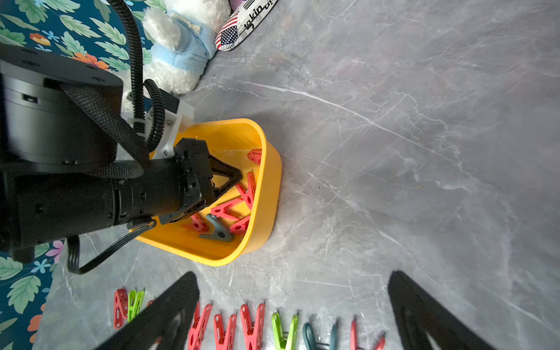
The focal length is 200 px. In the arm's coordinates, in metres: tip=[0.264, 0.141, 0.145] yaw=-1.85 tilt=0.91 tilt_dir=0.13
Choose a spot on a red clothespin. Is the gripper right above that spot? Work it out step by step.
Red clothespin: at (253, 334)
Where the gripper would land: (348, 263)
Gap right in the picture ≈ -0.110 m
Gap up in the picture ≈ -0.073 m
Picture right, in the arm's axes = (cos(yaw), sin(yaw)) = (cos(-1.85), sin(-1.85)) = (-0.276, -0.961)
Picture up, in the arm's axes = (-sin(yaw), cos(yaw)) = (0.961, -0.276)
Move = gap right · picture right + gap up · picture up = -0.110 · (-0.276, -0.961) + (-0.073) · (0.961, -0.276) = (-0.040, 0.126) m
Target = tip + move = (0.264, 0.141) + (-0.040, 0.126) = (0.224, 0.267) m
Length of the move = √((-0.040)² + 0.126²) = 0.132 m
Lined up (within 0.02 m)? 0.132 ≥ 0.02, so no
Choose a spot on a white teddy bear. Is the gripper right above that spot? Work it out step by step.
White teddy bear: at (183, 29)
Where the gripper would land: (348, 263)
Gap right in the picture ≈ -0.229 m
Gap up in the picture ≈ 0.347 m
Picture right, in the arm's axes = (cos(yaw), sin(yaw)) = (cos(-1.85), sin(-1.85)) = (-0.276, -0.961)
Picture up, in the arm's axes = (-sin(yaw), cos(yaw)) = (0.961, -0.276)
Move = gap right · picture right + gap up · picture up = -0.229 · (-0.276, -0.961) + 0.347 · (0.961, -0.276) = (0.397, 0.124) m
Target = tip + move = (0.264, 0.141) + (0.397, 0.124) = (0.661, 0.265) m
Length of the move = √(0.397² + 0.124²) = 0.416 m
Lined up (within 0.02 m)? 0.416 ≥ 0.02, so no
